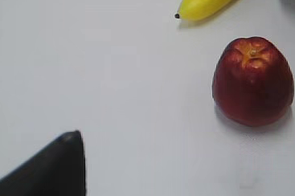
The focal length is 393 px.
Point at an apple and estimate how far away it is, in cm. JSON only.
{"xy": [252, 80], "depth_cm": 30.8}
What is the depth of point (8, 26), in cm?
44.5
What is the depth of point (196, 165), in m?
0.35
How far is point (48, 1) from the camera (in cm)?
47.1
